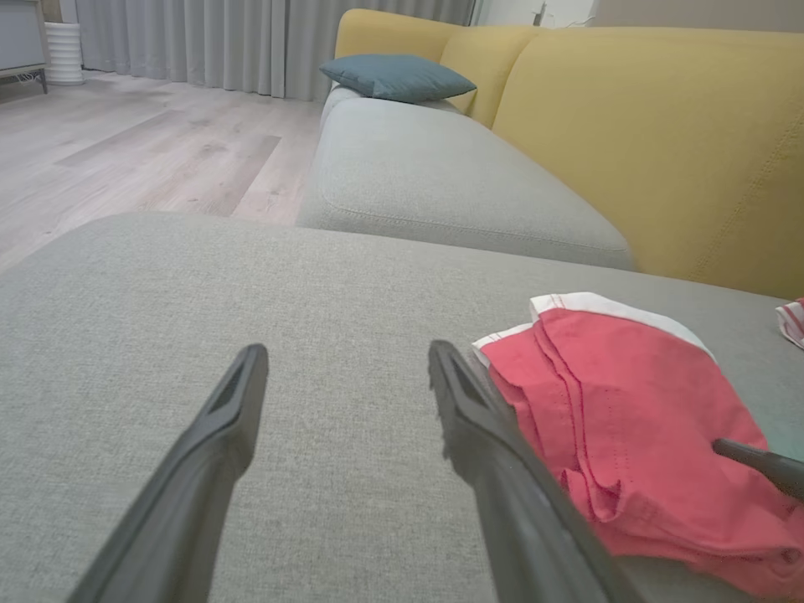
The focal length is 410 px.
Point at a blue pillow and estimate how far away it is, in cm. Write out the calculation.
Position in the image: (403, 78)
Edges: (332, 78), (466, 78)
Span in pixels = 466 - 332 = 134 px
Actual span: about 54.6 cm
Distance = focal length * actual span / span in pixels = 410 * 54.6 / 134 = 167.1 cm
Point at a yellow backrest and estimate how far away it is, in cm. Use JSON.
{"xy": [704, 128], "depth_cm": 60.7}
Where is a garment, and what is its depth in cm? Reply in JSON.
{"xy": [611, 383], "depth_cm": 20.8}
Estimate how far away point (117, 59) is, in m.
3.238
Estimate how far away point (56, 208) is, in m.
1.203
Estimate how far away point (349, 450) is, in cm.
21.4
